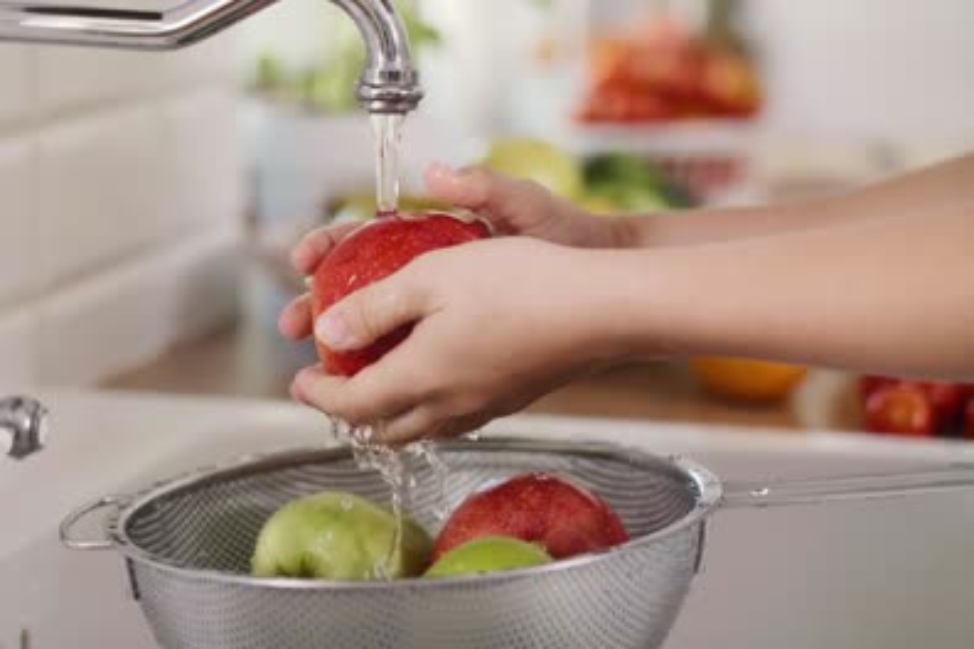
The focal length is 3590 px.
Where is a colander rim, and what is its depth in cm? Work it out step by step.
Location: (298, 456)
Edges: (106, 529), (721, 490)
Apparent size = √((721 − 106)² + (529 − 490)²) = 616 px
Real size ≈ 26.1 cm
Depth = focal length × real size / apparent size = 3590 × 26.1 / 616 = 152.1 cm
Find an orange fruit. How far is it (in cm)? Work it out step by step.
Location: (746, 377)
Edges: (692, 372), (800, 382)
Apparent size = √((800 − 692)² + (382 − 372)²) = 108 px
Real size ≈ 6.2 cm
Depth = focal length × real size / apparent size = 3590 × 6.2 / 108 = 206.1 cm
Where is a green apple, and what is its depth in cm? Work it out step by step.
Location: (338, 542)
Edges: (259, 539), (431, 544)
Apparent size = √((431 − 259)² + (544 − 539)²) = 172 px
Real size ≈ 7.3 cm
Depth = focal length × real size / apparent size = 3590 × 7.3 / 172 = 152.4 cm
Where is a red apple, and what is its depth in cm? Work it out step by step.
Location: (534, 517)
Edges: (451, 517), (621, 522)
Apparent size = √((621 − 451)² + (522 − 517)²) = 170 px
Real size ≈ 7.2 cm
Depth = focal length × real size / apparent size = 3590 × 7.2 / 170 = 152.0 cm
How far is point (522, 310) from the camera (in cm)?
142.7
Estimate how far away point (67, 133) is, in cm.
204.1
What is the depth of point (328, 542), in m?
1.511
